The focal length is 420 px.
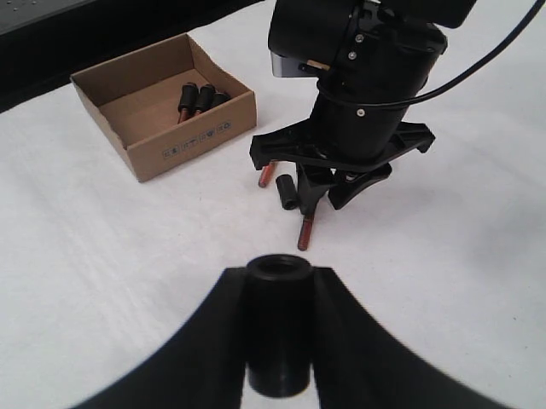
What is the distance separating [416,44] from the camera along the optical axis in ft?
0.798

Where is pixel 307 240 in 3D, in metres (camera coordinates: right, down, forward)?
(0.031, 0.050, 0.383)

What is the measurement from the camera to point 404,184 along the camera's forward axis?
0.434 metres

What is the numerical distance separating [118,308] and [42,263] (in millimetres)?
88

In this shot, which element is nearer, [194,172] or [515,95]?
[194,172]

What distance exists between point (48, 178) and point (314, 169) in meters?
0.290

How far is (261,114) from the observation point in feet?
1.660

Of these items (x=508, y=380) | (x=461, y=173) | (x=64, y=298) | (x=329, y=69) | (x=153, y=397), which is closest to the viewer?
(x=153, y=397)

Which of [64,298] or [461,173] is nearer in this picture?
[64,298]

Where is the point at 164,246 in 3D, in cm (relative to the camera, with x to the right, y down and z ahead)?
(-10.1, 5.6, 38.9)

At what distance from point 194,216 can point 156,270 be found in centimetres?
6.4

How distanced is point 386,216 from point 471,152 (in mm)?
136

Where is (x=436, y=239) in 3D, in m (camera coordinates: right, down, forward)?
(0.150, 0.050, 0.391)

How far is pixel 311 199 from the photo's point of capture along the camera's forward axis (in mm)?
354

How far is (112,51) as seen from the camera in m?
0.583

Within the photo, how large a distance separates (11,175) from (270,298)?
44.2 cm

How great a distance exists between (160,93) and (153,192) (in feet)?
0.522

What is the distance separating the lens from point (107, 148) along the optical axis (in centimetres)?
46.9

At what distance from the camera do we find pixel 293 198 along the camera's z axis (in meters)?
0.405

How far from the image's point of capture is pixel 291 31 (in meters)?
0.250

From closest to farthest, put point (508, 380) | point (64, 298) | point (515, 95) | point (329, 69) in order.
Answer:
point (329, 69) → point (508, 380) → point (64, 298) → point (515, 95)

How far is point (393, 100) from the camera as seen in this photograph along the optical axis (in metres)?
0.267

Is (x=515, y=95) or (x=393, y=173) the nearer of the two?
(x=393, y=173)
